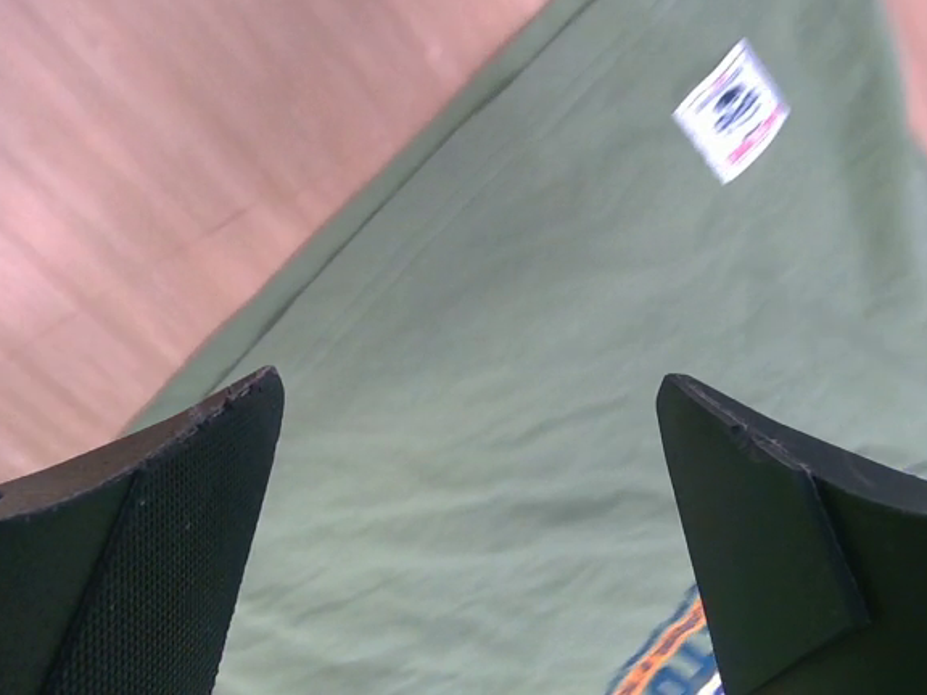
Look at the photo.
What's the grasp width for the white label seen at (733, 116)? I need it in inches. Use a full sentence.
The physical width of the white label seen at (733, 116) comes out to 1.7 in.
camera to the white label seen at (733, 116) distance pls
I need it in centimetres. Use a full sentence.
The estimated depth of the white label seen at (733, 116) from the camera is 26.4 cm.
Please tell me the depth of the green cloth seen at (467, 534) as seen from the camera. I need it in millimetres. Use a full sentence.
Along the camera's viewing axis, the green cloth seen at (467, 534) is 270 mm out.
